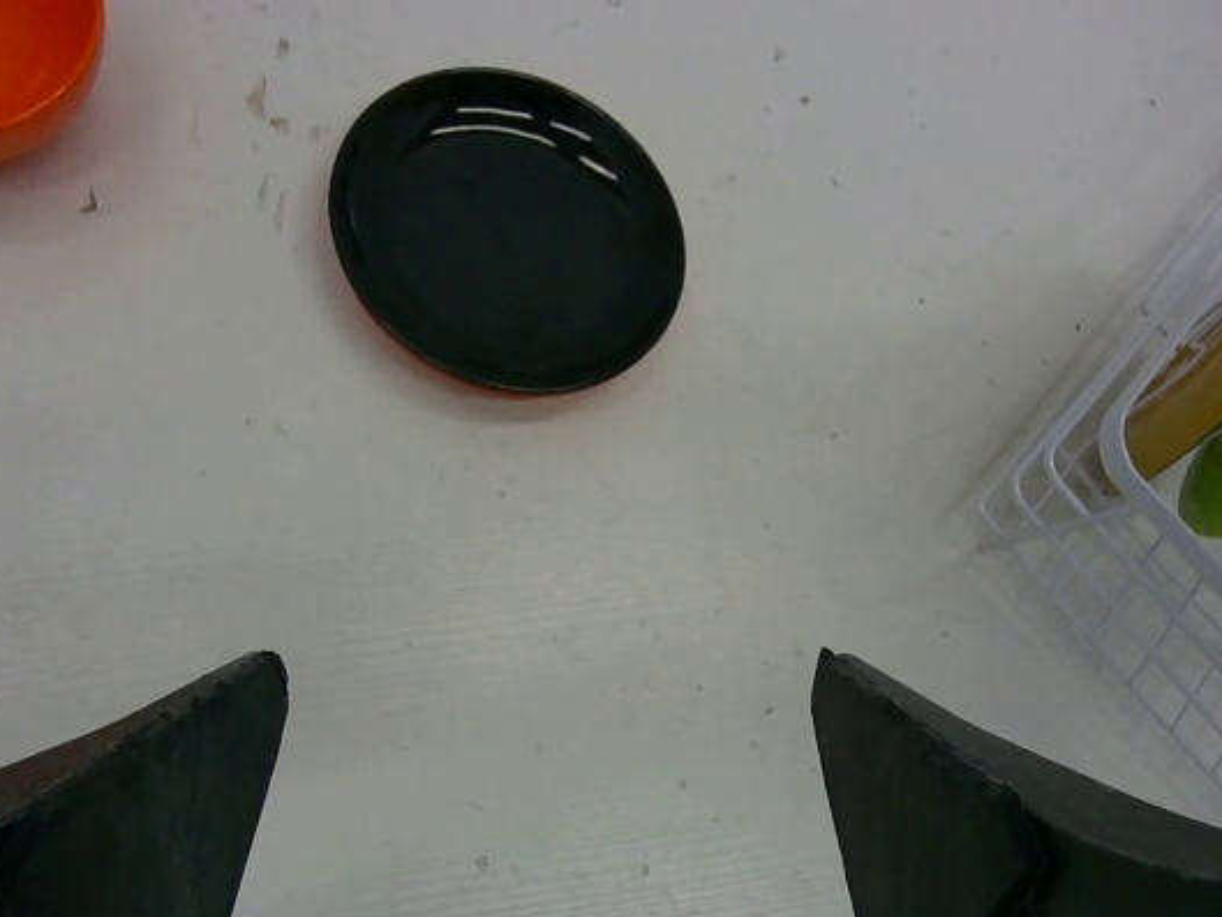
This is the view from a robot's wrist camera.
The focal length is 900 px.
Can you estimate how wide the dark plate actually is? (in cm)
=> 14.9 cm
